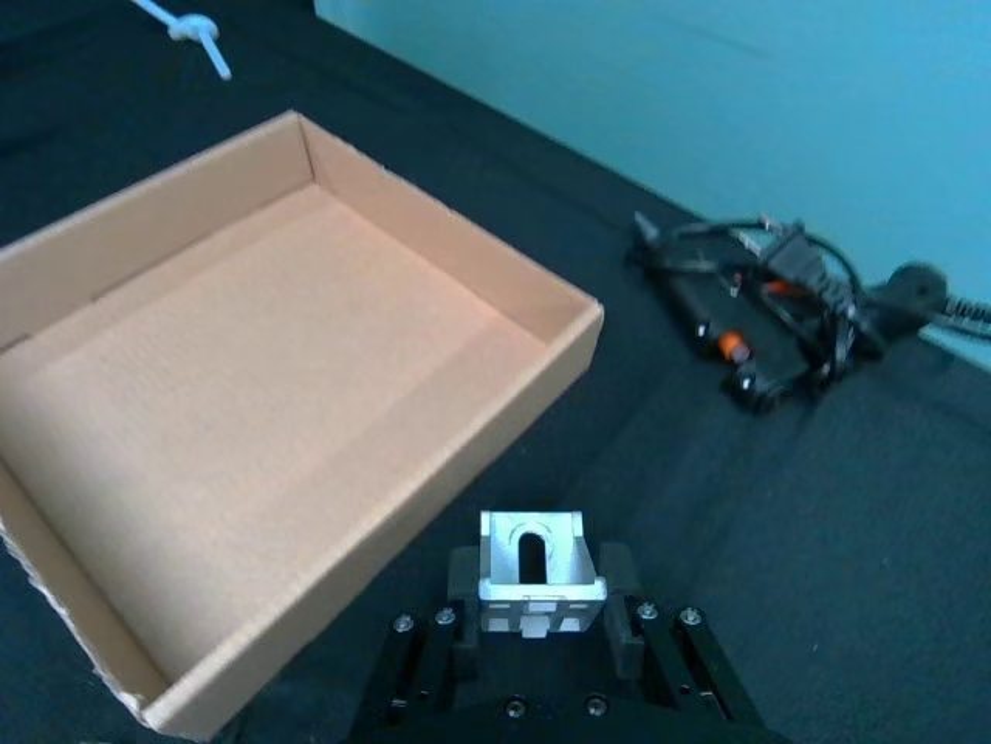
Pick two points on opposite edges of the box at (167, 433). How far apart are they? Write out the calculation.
Real span ~ 21.1 cm
Edges: (28, 571), (416, 189)
Span in pixels = sqrt((416 - 28)**2 + (571 - 189)**2) = 544 px
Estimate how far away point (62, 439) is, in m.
0.245
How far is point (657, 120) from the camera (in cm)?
66.6
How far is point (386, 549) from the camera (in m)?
0.212
